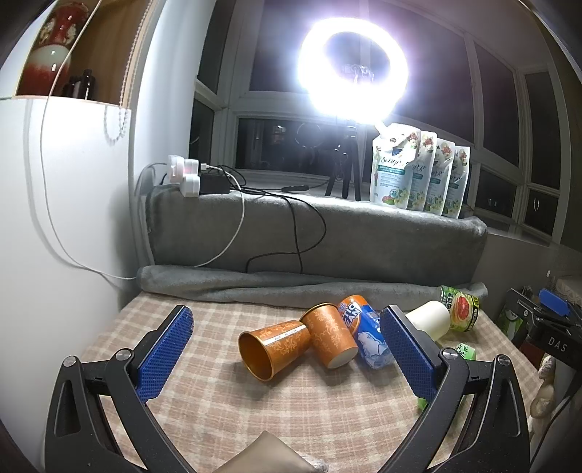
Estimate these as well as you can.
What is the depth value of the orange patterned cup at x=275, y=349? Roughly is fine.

23 cm.

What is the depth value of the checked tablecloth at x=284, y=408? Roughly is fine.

20 cm.

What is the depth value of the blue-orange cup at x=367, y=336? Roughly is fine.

27 cm.

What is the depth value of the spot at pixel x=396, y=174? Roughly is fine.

46 cm.

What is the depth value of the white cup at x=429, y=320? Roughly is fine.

27 cm.

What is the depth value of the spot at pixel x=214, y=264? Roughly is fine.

42 cm.

